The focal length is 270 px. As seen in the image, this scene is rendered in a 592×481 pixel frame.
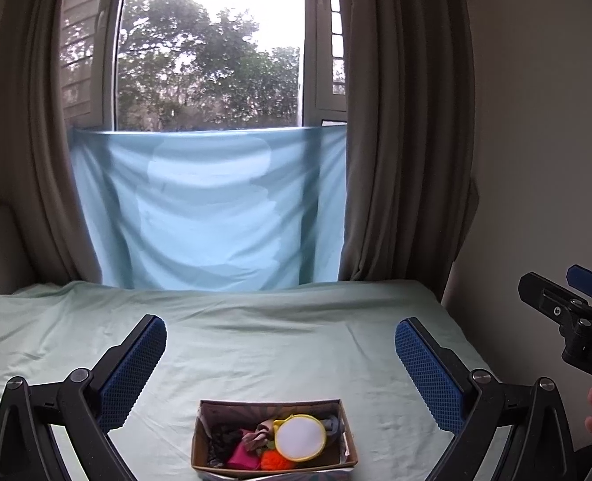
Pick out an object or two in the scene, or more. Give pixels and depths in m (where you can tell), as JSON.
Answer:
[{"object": "small cardboard box", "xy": [352, 447], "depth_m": 0.411}, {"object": "wall", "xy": [548, 145]}, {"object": "orange pom-pom", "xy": [276, 460], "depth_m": 0.409}, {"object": "light blue cloth", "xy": [210, 208], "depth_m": 1.104}, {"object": "pale green bed sheet", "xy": [281, 346], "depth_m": 0.792}]

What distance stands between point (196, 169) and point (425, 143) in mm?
907

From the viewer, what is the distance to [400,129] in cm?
86.3

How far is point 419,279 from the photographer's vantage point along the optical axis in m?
1.190

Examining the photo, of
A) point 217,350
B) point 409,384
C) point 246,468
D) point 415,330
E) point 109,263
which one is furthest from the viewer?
point 109,263

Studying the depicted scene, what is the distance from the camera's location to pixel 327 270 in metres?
1.286

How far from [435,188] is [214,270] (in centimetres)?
105.2

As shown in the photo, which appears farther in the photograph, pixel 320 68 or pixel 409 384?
pixel 320 68

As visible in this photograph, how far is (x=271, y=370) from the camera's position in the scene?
0.700 meters

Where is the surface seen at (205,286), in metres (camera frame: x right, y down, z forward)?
(-0.437, 0.226, 1.272)

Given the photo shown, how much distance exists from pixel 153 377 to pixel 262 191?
80.6 centimetres

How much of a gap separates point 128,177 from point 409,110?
1.160 metres

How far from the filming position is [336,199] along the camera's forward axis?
115.9 cm

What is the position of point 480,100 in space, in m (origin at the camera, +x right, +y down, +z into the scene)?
(0.748, -0.557, 0.806)

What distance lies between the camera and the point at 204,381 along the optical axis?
25.19 inches

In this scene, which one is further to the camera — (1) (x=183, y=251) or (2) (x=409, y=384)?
(1) (x=183, y=251)

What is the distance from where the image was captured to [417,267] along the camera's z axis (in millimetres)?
1175

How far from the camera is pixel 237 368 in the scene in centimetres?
69.5
